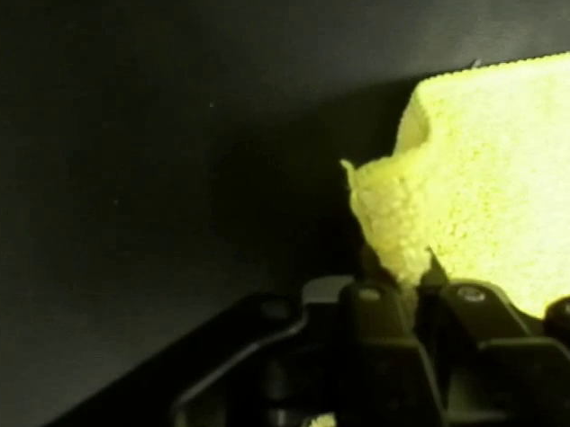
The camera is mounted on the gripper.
### Could you figure out which of the spot at pixel (126, 289) and the spot at pixel (247, 345) is farther away?
(1) the spot at pixel (126, 289)
(2) the spot at pixel (247, 345)
1

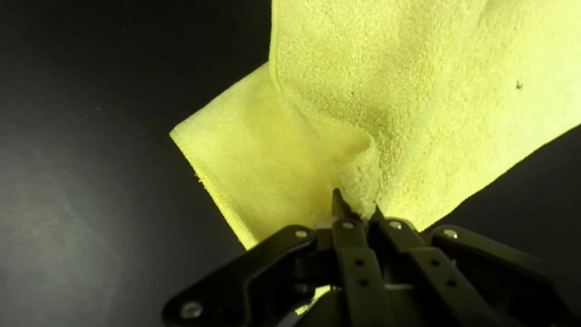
### Could you figure out which of the spot at pixel (270, 259) and the spot at pixel (290, 158) is farther away?
(1) the spot at pixel (290, 158)
(2) the spot at pixel (270, 259)
1

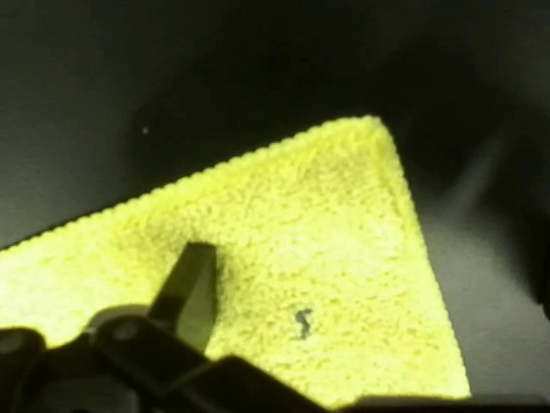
### Could you figure out which of the spot at pixel (12, 123) and the spot at pixel (308, 328) is farther away?
(1) the spot at pixel (12, 123)
(2) the spot at pixel (308, 328)
2

